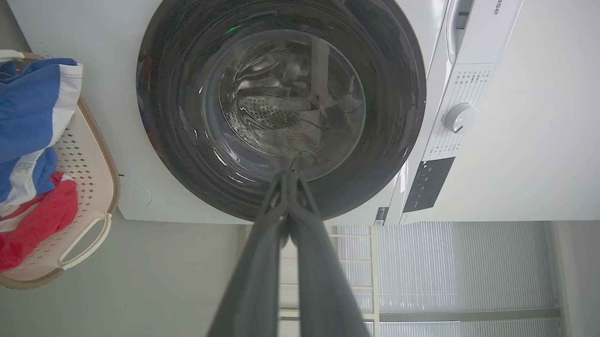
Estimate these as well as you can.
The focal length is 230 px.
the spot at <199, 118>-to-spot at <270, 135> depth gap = 76 millimetres.
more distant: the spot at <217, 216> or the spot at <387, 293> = The spot at <387, 293>.
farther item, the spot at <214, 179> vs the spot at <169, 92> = The spot at <214, 179>.
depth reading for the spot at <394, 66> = 351 millimetres.
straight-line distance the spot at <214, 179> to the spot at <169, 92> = 186 millimetres.
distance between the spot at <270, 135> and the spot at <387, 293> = 1837 millimetres.
